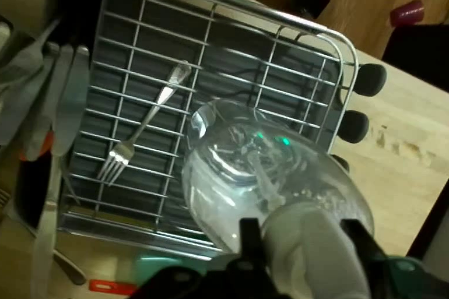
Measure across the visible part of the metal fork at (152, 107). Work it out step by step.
Real size ≈ 19.3 cm
Endpoints: (102, 182), (184, 61)
Size in pixels = √((184 − 102)² + (182 − 61)²) = 146 px
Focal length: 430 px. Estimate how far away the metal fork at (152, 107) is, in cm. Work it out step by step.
Distance from the camera = focal length × real size / size in pixels = 430 × 19.3 / 146 = 56.8 cm
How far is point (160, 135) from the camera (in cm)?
58.0
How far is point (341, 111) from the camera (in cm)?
58.5
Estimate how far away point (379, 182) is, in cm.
70.2
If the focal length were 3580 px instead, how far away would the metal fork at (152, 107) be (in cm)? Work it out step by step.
Distance from the camera = focal length × real size / size in pixels = 3580 × 19.3 / 146 = 473.2 cm
